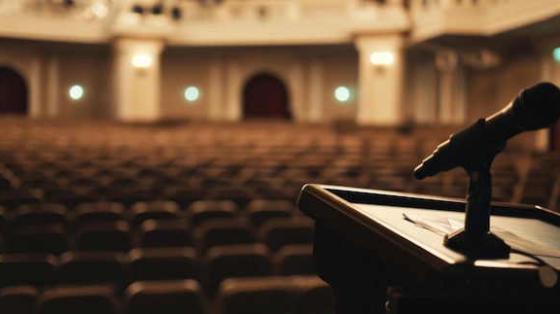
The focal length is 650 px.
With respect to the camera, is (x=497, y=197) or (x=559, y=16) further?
(x=559, y=16)

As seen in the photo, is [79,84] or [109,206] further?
[79,84]

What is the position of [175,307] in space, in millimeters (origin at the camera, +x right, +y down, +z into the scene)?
(-516, 744, 3214)

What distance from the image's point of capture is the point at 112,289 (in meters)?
3.42

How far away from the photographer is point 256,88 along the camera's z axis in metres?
21.8

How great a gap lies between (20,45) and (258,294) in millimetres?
19080

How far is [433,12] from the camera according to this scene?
15450 millimetres

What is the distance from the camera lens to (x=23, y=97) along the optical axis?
21462 mm

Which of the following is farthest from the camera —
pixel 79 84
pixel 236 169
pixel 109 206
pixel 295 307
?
pixel 79 84

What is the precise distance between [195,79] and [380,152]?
1154 cm

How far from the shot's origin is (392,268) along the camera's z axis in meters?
1.02

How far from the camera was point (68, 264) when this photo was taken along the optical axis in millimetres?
3873

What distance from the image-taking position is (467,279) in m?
0.80

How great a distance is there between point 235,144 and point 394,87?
655cm

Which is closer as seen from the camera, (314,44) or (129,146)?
(129,146)

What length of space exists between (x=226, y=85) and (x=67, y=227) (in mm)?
16406

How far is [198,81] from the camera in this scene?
70.9 feet

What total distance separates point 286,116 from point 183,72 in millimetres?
3735

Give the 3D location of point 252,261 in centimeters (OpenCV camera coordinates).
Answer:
(-17, 66, 411)

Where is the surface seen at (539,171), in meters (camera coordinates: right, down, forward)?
(3.38, 0.19, 8.44)

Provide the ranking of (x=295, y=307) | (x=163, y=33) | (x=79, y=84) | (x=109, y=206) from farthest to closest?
1. (x=79, y=84)
2. (x=163, y=33)
3. (x=109, y=206)
4. (x=295, y=307)

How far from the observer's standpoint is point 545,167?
31.7ft

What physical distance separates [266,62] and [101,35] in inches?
215
